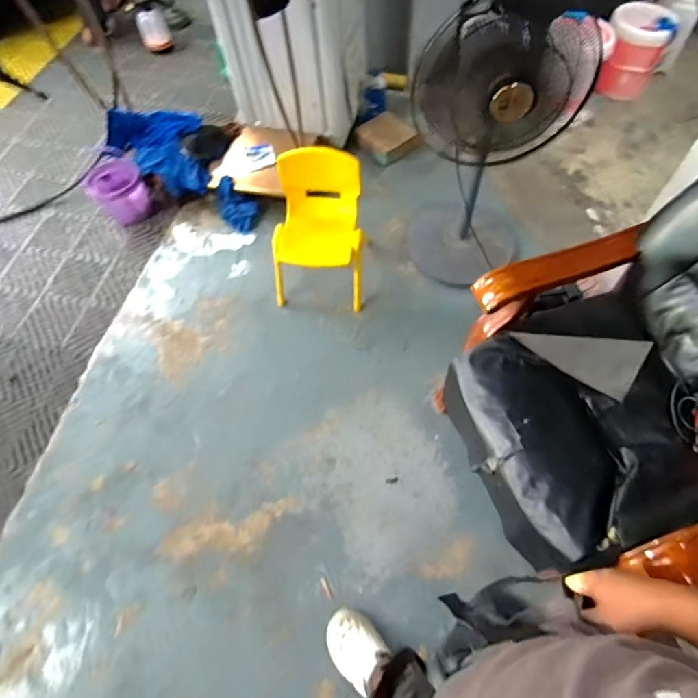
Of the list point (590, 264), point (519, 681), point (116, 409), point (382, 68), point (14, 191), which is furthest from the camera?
point (382, 68)

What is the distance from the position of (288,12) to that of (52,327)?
1.352 m

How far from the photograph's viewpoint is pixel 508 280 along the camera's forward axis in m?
1.039

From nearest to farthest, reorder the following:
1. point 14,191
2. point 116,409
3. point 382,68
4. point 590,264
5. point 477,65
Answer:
point 590,264 → point 477,65 → point 116,409 → point 14,191 → point 382,68

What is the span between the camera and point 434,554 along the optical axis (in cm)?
138.6

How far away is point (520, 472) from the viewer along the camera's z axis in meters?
1.060

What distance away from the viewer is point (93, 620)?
131.4 cm

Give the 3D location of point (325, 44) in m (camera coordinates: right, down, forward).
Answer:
(-0.086, -1.158, 1.689)

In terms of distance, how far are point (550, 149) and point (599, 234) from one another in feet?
2.256

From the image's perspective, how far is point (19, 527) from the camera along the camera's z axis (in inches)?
54.97

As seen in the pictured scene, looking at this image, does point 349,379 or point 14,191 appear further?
point 14,191

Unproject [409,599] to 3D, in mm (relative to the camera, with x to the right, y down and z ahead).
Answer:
(171, 660, 1341)

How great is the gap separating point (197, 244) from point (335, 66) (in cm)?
90.3

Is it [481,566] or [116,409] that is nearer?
[481,566]

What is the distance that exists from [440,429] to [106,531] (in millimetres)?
1006

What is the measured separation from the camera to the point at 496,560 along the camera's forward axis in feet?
4.410

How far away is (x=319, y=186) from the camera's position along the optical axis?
5.317ft

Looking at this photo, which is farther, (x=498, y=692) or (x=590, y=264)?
(x=590, y=264)

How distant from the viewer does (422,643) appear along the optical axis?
1.283m

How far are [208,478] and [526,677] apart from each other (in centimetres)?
127.5

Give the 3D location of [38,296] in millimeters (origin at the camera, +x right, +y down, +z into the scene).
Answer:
(-1075, -196, 1731)

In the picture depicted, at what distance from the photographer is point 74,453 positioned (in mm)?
1513

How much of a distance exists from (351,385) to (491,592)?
979 mm
